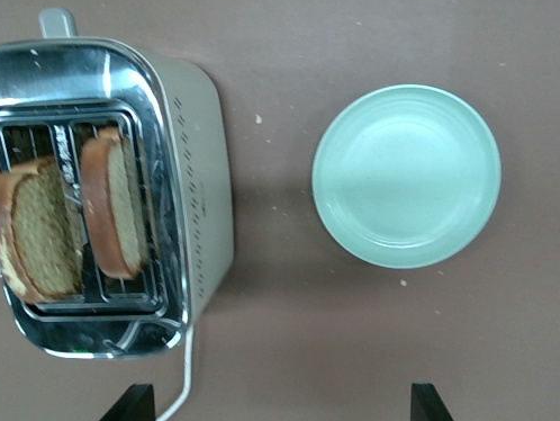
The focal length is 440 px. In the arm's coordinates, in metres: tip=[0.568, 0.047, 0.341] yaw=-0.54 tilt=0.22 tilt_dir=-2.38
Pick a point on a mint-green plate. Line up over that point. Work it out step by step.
Mint-green plate: at (406, 164)
Where the gripper would land: (319, 195)
Offset right in the picture ≈ 0.096 m
Offset up in the picture ≈ 0.031 m
Picture right, in the arm's axes = (cos(yaw), sin(yaw)) = (cos(-0.54), sin(-0.54)) = (0.858, -0.514)
Picture up, in the arm's axes = (-sin(yaw), cos(yaw)) = (0.514, 0.858)
Move = offset right · picture right + offset up · picture up = 0.096 · (0.858, -0.514) + 0.031 · (0.514, 0.858) = (0.098, -0.023) m
New position = tip + move = (0.568, 0.047) + (0.098, -0.023) = (0.666, 0.024) m
Length of the move = √(0.098² + (-0.023)²) = 0.101 m
Lined up before the move (within 0.02 m)? 0.101 ≥ 0.02, so no
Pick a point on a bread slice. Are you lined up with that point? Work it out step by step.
Bread slice: at (32, 223)
Where the gripper would land: (319, 195)
Offset right in the picture ≈ -0.198 m
Offset up in the picture ≈ 0.023 m (measured parallel to the ground, though from here the point appears below the landing spot)
Picture right, in the arm's axes = (cos(yaw), sin(yaw)) = (cos(-0.54), sin(-0.54)) = (0.858, -0.514)
Picture up, in the arm's axes = (-sin(yaw), cos(yaw)) = (0.514, 0.858)
Move = offset right · picture right + offset up · picture up = -0.198 · (0.858, -0.514) + 0.023 · (0.514, 0.858) = (-0.158, 0.122) m
New position = tip + move = (0.568, 0.047) + (-0.158, 0.122) = (0.410, 0.169) m
Length of the move = √((-0.158)² + 0.122²) = 0.200 m
Lined up (within 0.02 m)? 0.200 ≥ 0.02, so no
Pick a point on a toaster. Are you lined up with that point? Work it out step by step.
Toaster: at (36, 99)
Where the gripper would land: (319, 195)
Offset right in the picture ≈ -0.192 m
Offset up in the picture ≈ 0.108 m
Picture right, in the arm's axes = (cos(yaw), sin(yaw)) = (cos(-0.54), sin(-0.54)) = (0.858, -0.514)
Picture up, in the arm's axes = (-sin(yaw), cos(yaw)) = (0.514, 0.858)
Move = offset right · picture right + offset up · picture up = -0.192 · (0.858, -0.514) + 0.108 · (0.514, 0.858) = (-0.109, 0.191) m
New position = tip + move = (0.568, 0.047) + (-0.109, 0.191) = (0.459, 0.238) m
Length of the move = √((-0.109)² + 0.191²) = 0.220 m
Lined up (within 0.02 m)? 0.220 ≥ 0.02, so no
